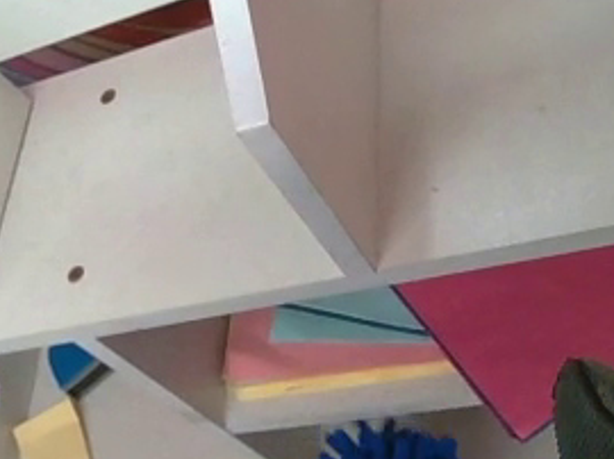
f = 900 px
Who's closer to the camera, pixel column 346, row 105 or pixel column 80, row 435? Pixel column 346, row 105.
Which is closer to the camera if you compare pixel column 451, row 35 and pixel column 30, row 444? Pixel column 451, row 35.
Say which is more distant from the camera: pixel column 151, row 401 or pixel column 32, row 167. Pixel column 151, row 401.
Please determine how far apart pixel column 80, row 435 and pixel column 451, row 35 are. Approximately 42.7 cm.
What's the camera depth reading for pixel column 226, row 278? Approximately 34.1 cm.
